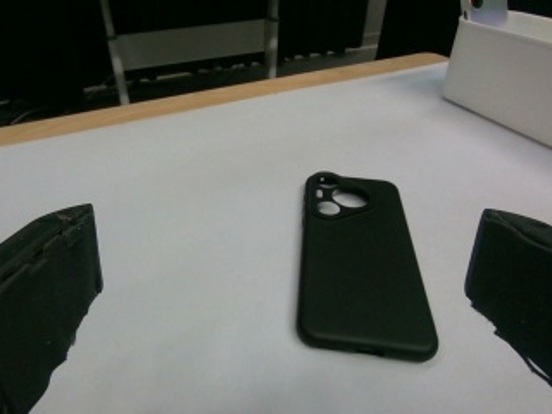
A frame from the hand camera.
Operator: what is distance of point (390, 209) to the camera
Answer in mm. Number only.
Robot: 295
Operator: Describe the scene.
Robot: A phone case with camera cutouts lies on a table between two dark gripper fingers. A box-like container is partly visible at the upper right, and the table has a wooden edge along the back. Behind it are dark drapes and a light-coloured metal frame.
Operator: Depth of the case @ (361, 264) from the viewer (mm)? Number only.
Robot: 249
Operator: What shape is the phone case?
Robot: It is a flat rectangle with rounded corners.
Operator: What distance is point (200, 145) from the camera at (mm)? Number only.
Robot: 380
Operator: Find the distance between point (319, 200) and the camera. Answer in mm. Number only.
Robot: 300
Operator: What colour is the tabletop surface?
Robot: White
